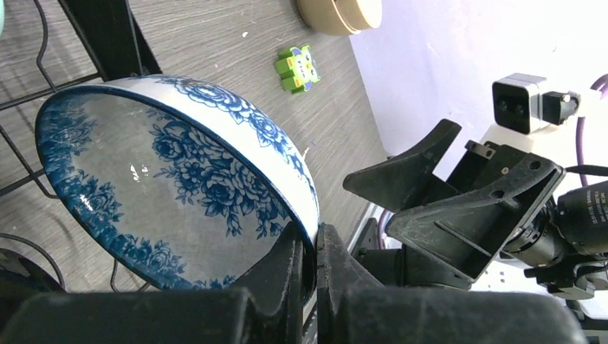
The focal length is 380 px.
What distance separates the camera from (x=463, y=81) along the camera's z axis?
645 mm

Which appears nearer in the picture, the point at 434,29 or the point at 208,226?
the point at 208,226

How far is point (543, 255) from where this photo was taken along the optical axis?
33.3cm

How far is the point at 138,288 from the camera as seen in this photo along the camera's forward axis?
259mm

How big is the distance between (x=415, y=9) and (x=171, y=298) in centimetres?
68.3

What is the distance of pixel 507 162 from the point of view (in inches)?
11.45

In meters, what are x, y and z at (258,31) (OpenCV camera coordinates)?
(-0.052, -0.160, 0.433)

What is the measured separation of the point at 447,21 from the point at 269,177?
2.017 feet

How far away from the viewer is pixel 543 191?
0.255 meters

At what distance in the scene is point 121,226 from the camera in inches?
6.97

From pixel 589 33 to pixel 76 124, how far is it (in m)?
0.674

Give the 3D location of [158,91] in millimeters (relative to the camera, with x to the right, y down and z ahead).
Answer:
(-42, -23, 110)

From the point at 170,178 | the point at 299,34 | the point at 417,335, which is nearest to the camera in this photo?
the point at 417,335

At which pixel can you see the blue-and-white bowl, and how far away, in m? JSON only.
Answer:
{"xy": [177, 190], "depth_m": 0.179}

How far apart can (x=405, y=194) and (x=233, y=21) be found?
0.822 feet

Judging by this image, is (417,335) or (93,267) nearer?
(417,335)

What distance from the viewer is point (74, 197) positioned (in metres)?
0.162

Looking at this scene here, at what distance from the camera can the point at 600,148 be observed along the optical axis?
1.999ft
